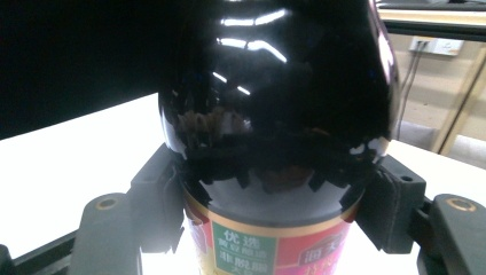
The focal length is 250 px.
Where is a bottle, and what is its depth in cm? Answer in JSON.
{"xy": [279, 101], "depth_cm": 4.6}
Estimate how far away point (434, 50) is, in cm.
106.5
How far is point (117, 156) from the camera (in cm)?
31.2
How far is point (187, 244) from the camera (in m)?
0.207
